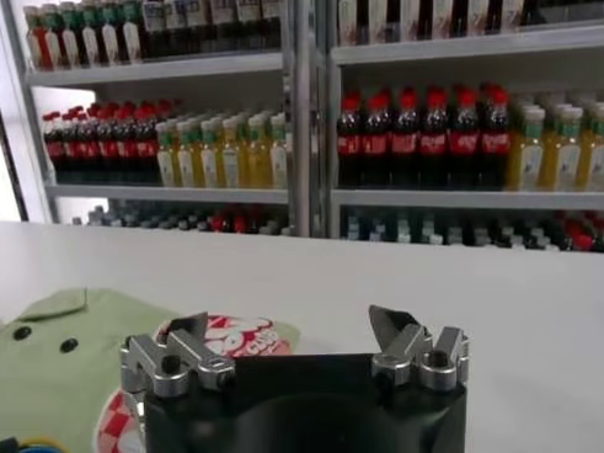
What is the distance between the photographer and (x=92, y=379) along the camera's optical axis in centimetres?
28.4

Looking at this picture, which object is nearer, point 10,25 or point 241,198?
point 241,198

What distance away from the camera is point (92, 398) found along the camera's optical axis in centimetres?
26.9

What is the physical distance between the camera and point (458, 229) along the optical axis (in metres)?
1.196

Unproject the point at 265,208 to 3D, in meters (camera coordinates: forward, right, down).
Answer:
(1.377, -0.127, -0.060)

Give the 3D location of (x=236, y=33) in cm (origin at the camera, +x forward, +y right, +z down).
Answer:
(111.2, -18.0, -52.7)

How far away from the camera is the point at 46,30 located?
4.025 ft

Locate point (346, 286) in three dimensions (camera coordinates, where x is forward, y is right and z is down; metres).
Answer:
(0.470, 0.050, 0.068)

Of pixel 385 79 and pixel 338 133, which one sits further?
pixel 385 79

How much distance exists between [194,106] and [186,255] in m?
1.051

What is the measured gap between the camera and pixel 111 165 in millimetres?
1279

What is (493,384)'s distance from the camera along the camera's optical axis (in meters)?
0.319

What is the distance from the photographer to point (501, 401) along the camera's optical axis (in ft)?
0.987

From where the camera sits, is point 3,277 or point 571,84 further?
point 571,84

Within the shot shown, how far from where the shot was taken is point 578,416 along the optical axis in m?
0.288

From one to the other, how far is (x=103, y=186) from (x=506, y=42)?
1182mm

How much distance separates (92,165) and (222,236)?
89.5 cm

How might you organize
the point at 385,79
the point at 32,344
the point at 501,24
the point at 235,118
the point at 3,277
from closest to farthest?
1. the point at 32,344
2. the point at 3,277
3. the point at 501,24
4. the point at 235,118
5. the point at 385,79

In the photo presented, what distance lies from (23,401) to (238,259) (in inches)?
12.34

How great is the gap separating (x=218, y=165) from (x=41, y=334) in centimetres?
90.3

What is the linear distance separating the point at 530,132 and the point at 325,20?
1.818ft

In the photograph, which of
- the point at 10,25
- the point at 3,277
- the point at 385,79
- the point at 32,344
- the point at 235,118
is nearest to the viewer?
the point at 32,344

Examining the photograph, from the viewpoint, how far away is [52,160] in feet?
4.393
